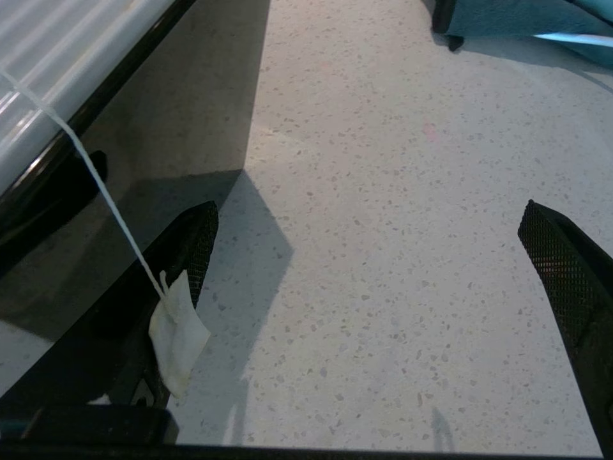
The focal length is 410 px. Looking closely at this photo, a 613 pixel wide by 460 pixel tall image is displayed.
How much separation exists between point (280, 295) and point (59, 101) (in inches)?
6.38

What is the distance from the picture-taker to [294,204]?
248 millimetres

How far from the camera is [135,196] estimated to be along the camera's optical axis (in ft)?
0.375

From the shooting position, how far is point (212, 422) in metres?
0.193

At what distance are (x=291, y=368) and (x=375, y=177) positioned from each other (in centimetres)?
13.1

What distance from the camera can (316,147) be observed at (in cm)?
26.8

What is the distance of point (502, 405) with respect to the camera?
0.222 metres

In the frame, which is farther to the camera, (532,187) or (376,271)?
(532,187)

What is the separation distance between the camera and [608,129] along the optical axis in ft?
1.103

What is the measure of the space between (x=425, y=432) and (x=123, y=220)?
0.596 ft

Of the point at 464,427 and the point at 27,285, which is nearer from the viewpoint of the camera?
the point at 27,285

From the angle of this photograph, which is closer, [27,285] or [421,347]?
[27,285]

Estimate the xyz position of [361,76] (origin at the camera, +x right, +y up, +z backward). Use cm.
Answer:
(4.1, 11.3, -30.1)

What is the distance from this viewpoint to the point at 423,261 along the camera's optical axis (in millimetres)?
249

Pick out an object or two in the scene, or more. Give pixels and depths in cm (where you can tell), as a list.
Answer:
- white paper tag [178, 332]: 9.1 cm
- thin string [89, 165]

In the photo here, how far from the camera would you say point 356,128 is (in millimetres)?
281

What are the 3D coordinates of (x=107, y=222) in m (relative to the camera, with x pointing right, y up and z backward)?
(-0.048, 0.002, -0.103)

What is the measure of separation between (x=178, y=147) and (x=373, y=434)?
0.541 ft
